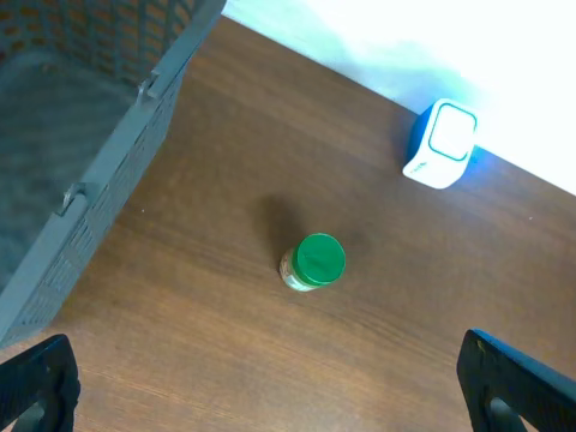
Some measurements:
### tool tip to the jar near (x=312, y=264), distance please
Measure in cm.
40.0 cm.

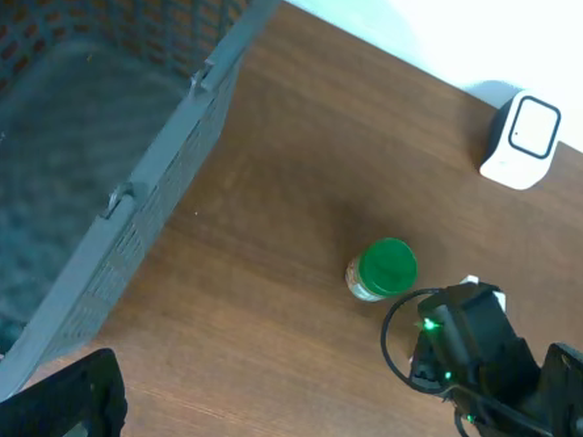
### tool tip to the jar near (x=381, y=272), distance please
Measure in cm.
40.9 cm.

